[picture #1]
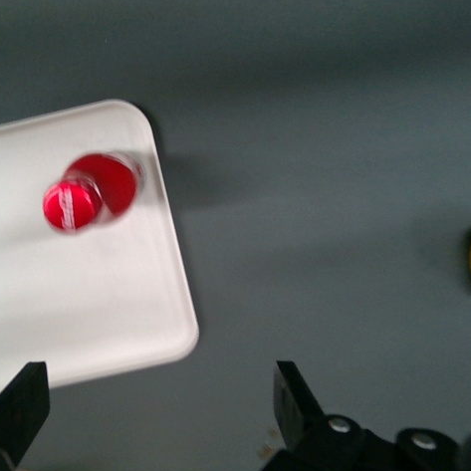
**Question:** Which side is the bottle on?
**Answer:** Left.

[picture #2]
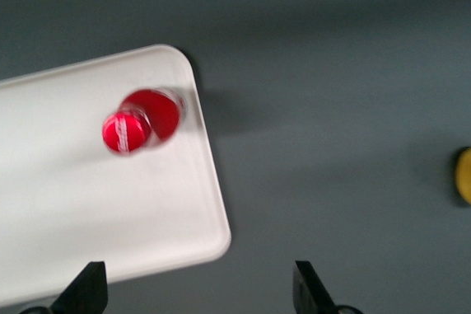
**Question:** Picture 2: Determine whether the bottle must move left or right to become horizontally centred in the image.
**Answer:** Right.

